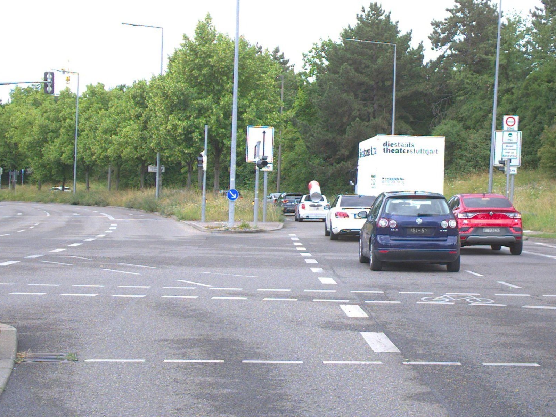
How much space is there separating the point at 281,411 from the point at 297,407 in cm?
18

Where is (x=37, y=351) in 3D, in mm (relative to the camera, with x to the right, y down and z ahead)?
(-2159, 1275, 10708)

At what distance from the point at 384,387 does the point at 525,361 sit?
77.8 inches

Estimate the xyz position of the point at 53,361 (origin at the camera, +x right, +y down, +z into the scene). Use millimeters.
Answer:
(-1953, 1317, 10362)

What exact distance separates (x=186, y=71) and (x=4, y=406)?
6288 cm

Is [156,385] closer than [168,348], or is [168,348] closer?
[156,385]

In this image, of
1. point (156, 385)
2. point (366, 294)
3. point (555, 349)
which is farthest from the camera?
point (366, 294)

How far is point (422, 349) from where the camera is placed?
36.8 feet

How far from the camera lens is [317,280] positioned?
2021cm

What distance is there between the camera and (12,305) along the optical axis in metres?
14.9

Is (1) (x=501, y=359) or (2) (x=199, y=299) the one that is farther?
(2) (x=199, y=299)

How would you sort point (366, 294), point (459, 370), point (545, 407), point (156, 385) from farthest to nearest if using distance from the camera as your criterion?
point (366, 294) > point (459, 370) > point (156, 385) > point (545, 407)

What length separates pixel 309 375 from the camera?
9665mm

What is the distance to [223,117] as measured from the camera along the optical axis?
6080cm

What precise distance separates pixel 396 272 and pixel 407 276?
4.01 ft

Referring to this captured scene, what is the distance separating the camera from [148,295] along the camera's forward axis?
16.6 metres

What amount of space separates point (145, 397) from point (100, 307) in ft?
21.5

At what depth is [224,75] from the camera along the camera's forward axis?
62504 mm

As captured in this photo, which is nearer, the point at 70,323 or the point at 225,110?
the point at 70,323

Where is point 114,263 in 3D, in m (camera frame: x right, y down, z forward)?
(-3.37, 1.12, 24.55)

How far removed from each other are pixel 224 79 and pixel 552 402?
5475 cm

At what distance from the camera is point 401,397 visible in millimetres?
8692

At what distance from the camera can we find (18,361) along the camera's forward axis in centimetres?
1007
